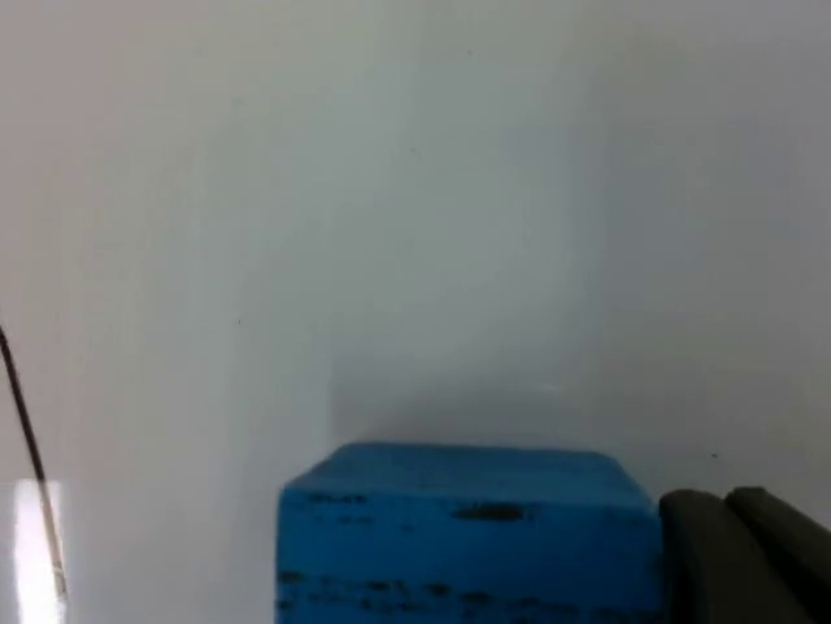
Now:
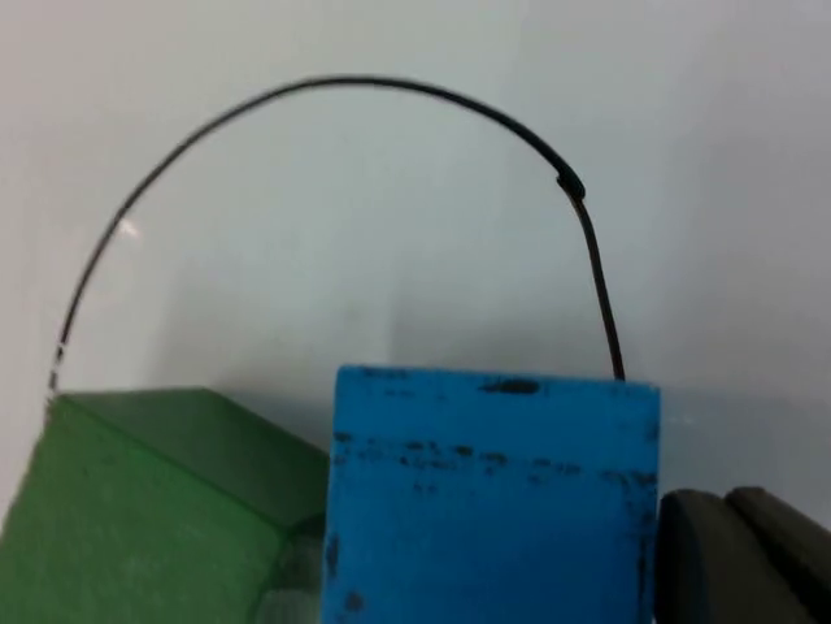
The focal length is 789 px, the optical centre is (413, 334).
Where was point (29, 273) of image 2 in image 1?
out of view
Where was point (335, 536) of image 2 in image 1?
out of view
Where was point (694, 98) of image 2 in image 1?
[85, 202]
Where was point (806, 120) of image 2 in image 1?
[185, 220]
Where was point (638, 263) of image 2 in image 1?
[49, 371]
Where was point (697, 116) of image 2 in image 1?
[90, 220]
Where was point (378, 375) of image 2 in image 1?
moved
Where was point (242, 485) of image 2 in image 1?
out of view
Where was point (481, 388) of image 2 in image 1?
moved
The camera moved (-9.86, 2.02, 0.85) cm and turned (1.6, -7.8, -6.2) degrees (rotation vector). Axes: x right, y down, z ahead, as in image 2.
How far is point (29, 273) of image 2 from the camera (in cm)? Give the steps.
Match in image 1: out of view, so can't triangulate
Depth ≈ 20.6 cm
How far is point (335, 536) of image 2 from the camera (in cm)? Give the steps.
Match in image 1: out of view, so can't triangulate
Depth ≈ 11.2 cm
